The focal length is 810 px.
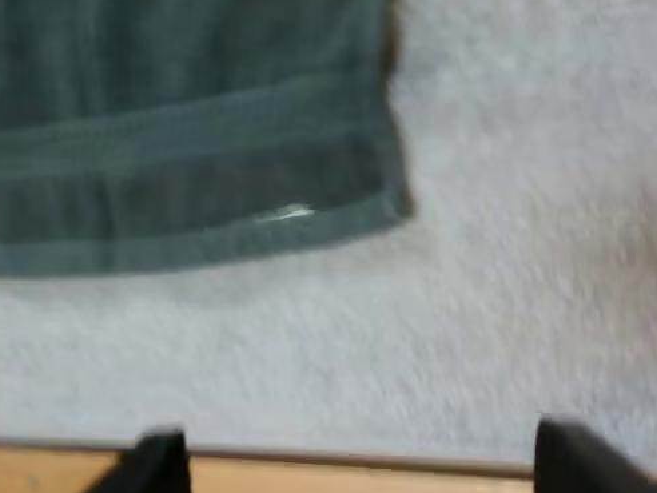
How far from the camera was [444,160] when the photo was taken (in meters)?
0.31

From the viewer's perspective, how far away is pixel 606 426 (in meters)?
0.29

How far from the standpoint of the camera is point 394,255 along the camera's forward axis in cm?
31.9

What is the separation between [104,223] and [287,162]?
0.10 m

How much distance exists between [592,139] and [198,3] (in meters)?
0.17

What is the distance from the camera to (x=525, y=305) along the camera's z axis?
29.9 centimetres

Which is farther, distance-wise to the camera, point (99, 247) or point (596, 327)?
point (99, 247)

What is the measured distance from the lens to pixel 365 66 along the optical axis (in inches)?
12.43

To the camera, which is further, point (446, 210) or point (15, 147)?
point (15, 147)

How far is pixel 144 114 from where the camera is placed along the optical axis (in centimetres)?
36.2

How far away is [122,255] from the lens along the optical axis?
0.38 m

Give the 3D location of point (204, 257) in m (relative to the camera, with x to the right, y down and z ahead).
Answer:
(-0.054, 0.005, 0.357)

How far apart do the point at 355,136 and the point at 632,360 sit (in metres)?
0.13

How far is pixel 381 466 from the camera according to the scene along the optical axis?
0.33 meters

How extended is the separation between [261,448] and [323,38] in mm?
175

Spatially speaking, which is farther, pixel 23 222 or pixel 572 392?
pixel 23 222

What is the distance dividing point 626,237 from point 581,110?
0.151 feet

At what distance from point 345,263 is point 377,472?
0.09 meters

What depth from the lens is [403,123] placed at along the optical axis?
12.26 inches

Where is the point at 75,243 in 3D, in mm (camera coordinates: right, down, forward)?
(-120, -1, 385)

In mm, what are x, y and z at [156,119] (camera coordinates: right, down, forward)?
(-75, -56, 360)
